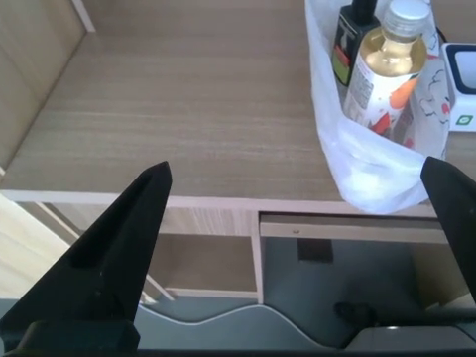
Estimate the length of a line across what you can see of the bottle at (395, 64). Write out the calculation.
Physical span ≈ 6.5 cm
Edge pixels: (359, 49), (417, 74)
Span in pixels = sqrt((417 - 359)^2 + (74 - 49)^2) = 63 px
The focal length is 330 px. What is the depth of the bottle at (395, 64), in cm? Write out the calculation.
Depth = focal length * physical span / span in pixels = 330 * 6.5 / 63 = 34.0 cm
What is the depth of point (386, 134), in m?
0.41
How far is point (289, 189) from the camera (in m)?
0.40
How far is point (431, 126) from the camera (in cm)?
34.2
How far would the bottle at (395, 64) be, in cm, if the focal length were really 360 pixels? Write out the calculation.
Depth = focal length * physical span / span in pixels = 360 * 6.5 / 63 = 37.1 cm
